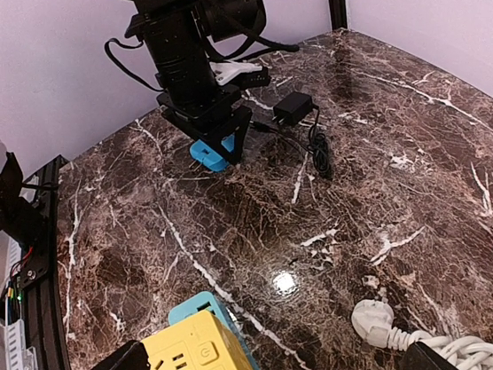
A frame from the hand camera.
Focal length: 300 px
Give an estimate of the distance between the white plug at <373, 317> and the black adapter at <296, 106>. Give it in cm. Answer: 30.0 centimetres
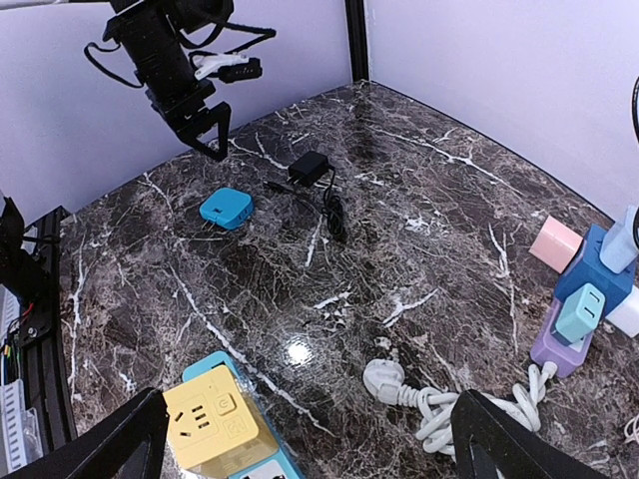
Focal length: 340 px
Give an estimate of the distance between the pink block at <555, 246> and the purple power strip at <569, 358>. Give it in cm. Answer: 10.5 centimetres
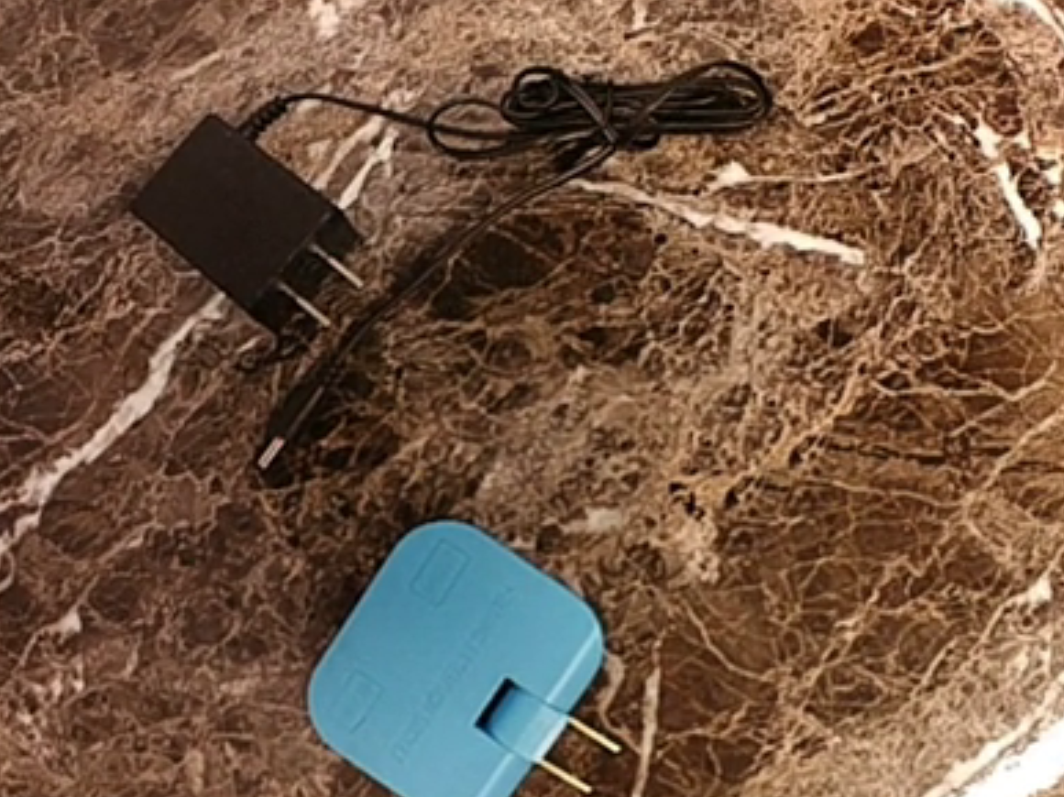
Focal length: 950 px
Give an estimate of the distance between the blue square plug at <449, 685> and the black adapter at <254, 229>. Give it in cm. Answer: 12.2 centimetres
